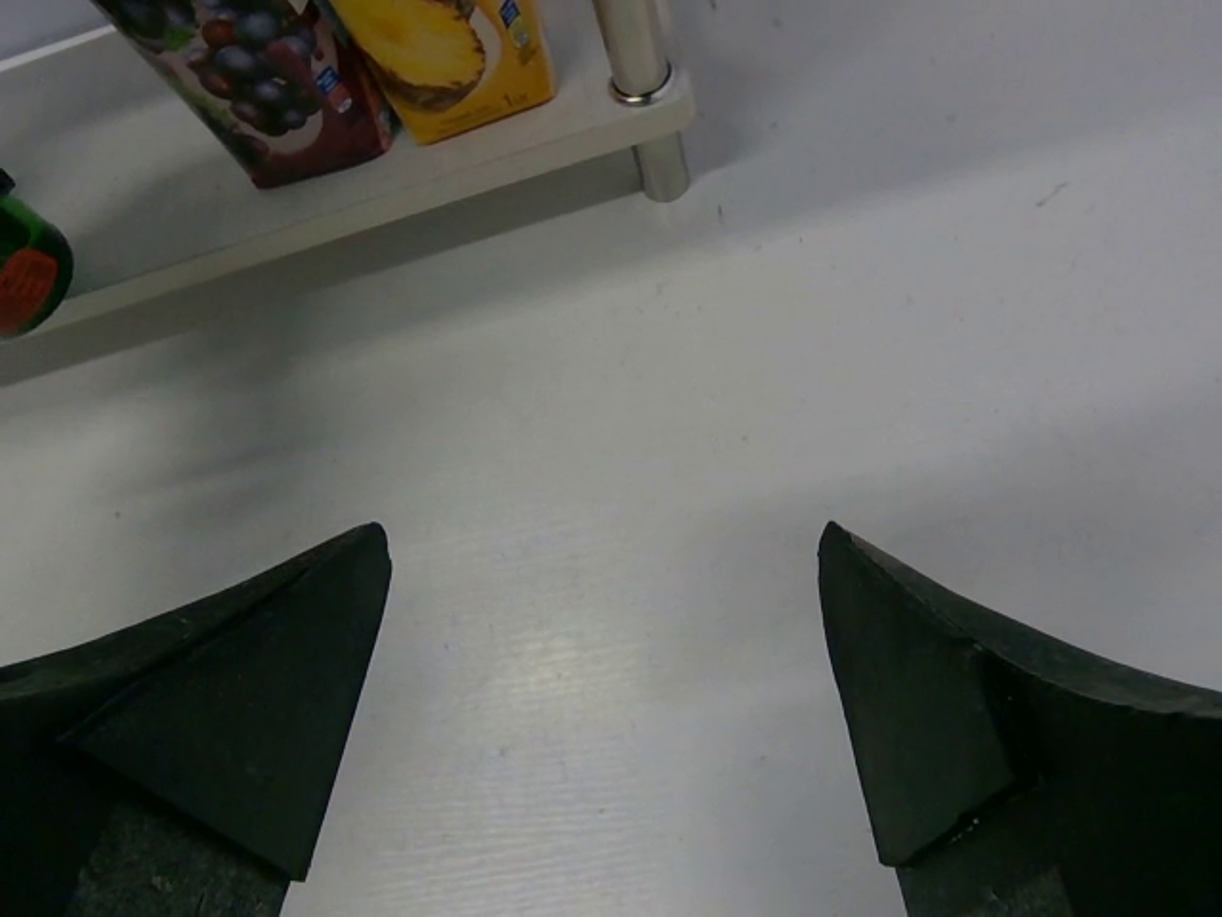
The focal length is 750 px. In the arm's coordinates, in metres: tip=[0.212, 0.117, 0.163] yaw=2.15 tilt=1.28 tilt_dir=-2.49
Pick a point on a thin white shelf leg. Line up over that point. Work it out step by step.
Thin white shelf leg: at (638, 48)
Going straight down, the gripper lands at: (713, 656)
Gap right in the image ≈ -0.008 m
Gap up in the image ≈ 0.230 m
Image right, in the arm's axes = (cos(yaw), sin(yaw)) = (cos(2.15), sin(2.15)) = (-0.547, 0.837)
Image up, in the arm's axes = (-sin(yaw), cos(yaw)) = (-0.837, -0.547)
Move = gap right * image right + gap up * image up = -0.008 * (-0.547, 0.837) + 0.230 * (-0.837, -0.547) = (-0.188, -0.133) m
Target = tip + move = (0.212, 0.117) + (-0.188, -0.133) = (0.024, -0.016) m
Length of the move = sqrt((-0.188)^2 + (-0.133)^2) = 0.230 m
Lined up before the move (within 0.02 m)? 0.230 >= 0.02, so no
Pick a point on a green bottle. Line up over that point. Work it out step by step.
Green bottle: at (35, 256)
Going straight down, the gripper lands at: (713, 656)
Gap right in the image ≈ -0.261 m
Gap up in the image ≈ 0.154 m
Image right, in the arm's axes = (cos(yaw), sin(yaw)) = (cos(2.15), sin(2.15)) = (-0.547, 0.837)
Image up, in the arm's axes = (-sin(yaw), cos(yaw)) = (-0.837, -0.547)
Move = gap right * image right + gap up * image up = -0.261 * (-0.547, 0.837) + 0.154 * (-0.837, -0.547) = (0.014, -0.303) m
Target = tip + move = (0.212, 0.117) + (0.014, -0.303) = (0.226, -0.186) m
Length of the move = sqrt(0.014^2 + (-0.303)^2) = 0.303 m
Lined up before the move (within 0.02 m)? 0.303 >= 0.02, so no
